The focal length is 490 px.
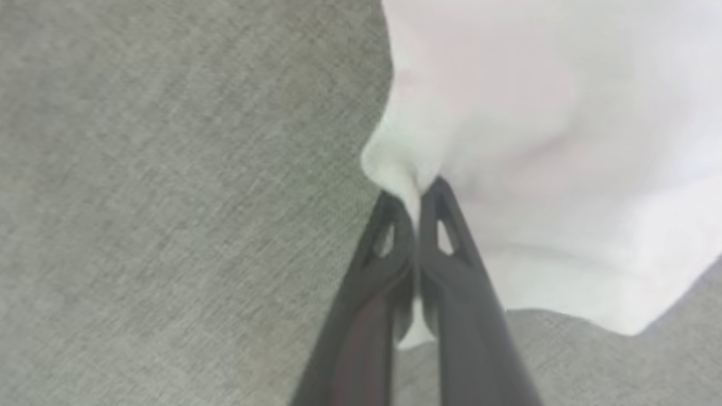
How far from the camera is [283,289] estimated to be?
138 mm

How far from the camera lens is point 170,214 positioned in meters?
0.13

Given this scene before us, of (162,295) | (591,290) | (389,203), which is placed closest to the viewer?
(389,203)

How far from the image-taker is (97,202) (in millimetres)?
135

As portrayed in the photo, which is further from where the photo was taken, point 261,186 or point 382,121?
point 261,186

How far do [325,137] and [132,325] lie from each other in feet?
0.27

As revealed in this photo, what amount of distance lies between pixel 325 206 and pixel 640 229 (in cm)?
7.7

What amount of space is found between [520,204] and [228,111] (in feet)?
0.24

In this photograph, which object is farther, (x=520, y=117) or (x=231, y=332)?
(x=231, y=332)

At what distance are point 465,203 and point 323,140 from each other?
0.04 meters

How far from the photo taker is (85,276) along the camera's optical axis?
0.15 metres

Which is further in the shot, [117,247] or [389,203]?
[117,247]

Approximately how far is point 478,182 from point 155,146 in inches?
3.08

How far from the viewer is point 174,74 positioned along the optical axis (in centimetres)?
11.6

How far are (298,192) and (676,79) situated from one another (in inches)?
3.53

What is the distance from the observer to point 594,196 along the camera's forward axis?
107mm

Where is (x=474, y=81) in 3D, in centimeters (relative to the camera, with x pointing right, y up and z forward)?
(2.4, 2.6, 10.0)

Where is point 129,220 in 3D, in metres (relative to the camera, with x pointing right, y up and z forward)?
(-0.059, -0.004, 0.136)

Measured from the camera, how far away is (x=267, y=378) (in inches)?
6.07

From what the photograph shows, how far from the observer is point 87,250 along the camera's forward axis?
0.468 feet

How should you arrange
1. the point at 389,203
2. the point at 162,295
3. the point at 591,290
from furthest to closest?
the point at 162,295, the point at 591,290, the point at 389,203

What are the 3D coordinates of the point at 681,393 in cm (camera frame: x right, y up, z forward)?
(10.2, -6.2, 14.5)

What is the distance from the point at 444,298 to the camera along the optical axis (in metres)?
0.08
